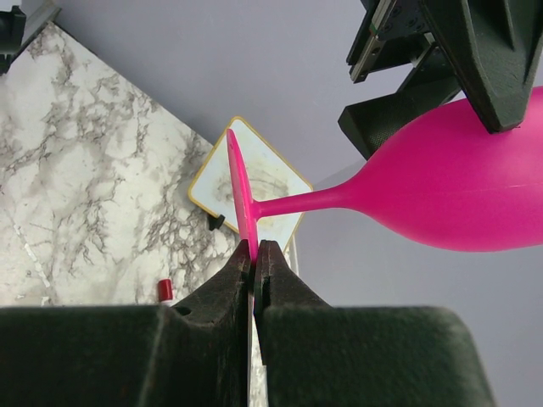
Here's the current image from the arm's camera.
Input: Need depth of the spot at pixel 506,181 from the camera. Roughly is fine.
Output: 131mm.
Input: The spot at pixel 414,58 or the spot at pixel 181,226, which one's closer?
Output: The spot at pixel 414,58.
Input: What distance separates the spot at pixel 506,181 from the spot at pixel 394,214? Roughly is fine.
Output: 45mm.
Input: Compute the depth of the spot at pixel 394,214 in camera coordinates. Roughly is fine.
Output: 151mm.
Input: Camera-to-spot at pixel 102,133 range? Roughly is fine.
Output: 594mm.
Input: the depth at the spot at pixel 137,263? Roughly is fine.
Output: 536mm.
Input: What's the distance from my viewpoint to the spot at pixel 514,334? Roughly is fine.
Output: 545mm.
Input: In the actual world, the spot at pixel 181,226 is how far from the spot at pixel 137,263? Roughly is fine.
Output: 127mm.
